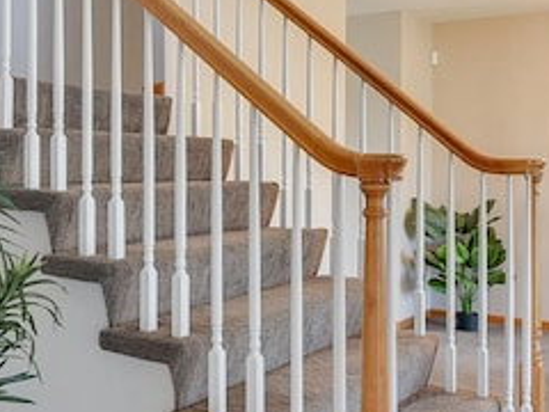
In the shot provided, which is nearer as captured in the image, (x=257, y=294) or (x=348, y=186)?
(x=257, y=294)

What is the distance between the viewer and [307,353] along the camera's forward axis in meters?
2.36

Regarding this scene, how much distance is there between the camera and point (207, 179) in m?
2.97

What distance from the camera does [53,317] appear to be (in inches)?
77.4

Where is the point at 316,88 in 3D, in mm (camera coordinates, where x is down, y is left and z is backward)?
(-652, -242, -3982)

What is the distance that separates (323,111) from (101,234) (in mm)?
2025

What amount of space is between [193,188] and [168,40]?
2.21ft

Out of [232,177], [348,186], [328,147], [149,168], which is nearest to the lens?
[328,147]

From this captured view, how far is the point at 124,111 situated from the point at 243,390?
150 centimetres

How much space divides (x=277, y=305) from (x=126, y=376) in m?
0.53

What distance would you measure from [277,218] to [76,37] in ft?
4.78

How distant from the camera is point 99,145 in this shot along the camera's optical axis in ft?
8.39

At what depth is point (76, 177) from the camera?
2.41 m

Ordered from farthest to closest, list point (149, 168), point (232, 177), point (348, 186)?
point (348, 186), point (232, 177), point (149, 168)

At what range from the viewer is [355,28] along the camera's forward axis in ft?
17.7

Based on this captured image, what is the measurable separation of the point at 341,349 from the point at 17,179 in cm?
120

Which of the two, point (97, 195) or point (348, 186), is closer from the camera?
point (97, 195)

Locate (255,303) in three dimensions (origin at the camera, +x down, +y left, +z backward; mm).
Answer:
(236, 43, -1769)

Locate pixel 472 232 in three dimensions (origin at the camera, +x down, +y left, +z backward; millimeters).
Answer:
(191, -1456, -5199)

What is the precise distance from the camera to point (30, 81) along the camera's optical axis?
84.7 inches

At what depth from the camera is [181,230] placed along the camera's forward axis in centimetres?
189

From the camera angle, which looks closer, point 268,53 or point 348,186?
point 268,53

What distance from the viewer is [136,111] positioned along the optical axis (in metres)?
3.12
